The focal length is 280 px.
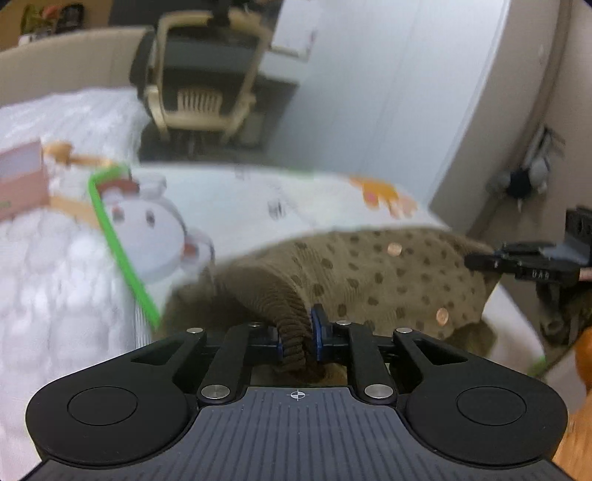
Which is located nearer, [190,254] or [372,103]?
[190,254]

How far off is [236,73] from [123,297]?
3.538 feet

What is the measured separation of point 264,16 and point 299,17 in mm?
355

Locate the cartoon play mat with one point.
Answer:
(229, 204)

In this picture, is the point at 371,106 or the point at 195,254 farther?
the point at 371,106

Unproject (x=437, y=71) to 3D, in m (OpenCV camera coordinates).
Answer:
(0.503, -0.615, 0.746)

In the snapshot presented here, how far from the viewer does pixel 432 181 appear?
87.0 centimetres

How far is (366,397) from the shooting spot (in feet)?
0.19

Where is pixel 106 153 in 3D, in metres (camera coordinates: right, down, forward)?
(-0.418, -0.198, 0.476)

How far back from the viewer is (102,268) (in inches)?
10.71

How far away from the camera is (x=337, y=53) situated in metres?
1.19

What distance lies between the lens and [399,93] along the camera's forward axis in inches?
36.28

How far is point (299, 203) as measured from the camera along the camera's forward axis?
0.49 meters

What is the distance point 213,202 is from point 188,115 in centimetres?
82.0

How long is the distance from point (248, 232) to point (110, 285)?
8.30 inches

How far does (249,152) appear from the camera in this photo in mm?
1935

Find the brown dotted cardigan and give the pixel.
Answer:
[370,273]

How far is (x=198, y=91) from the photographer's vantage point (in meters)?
0.99

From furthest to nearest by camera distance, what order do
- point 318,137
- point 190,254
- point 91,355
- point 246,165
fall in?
point 246,165 → point 318,137 → point 190,254 → point 91,355
